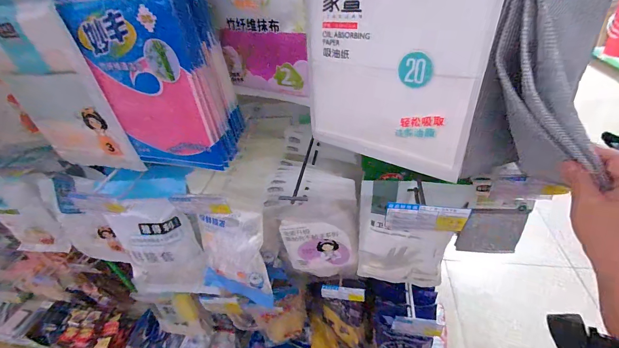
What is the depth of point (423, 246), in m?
0.482
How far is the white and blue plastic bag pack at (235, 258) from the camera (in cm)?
59.8
